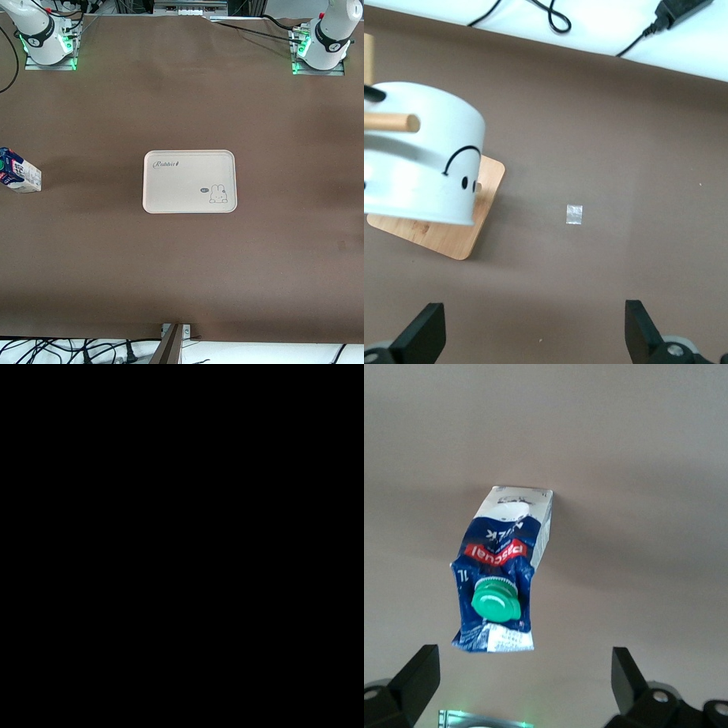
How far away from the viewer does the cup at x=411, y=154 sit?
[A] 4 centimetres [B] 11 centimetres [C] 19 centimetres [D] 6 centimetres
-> [C] 19 centimetres
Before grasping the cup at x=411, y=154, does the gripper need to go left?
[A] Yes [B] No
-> [A] Yes
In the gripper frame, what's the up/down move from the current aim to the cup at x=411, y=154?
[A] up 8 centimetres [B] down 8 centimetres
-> [A] up 8 centimetres
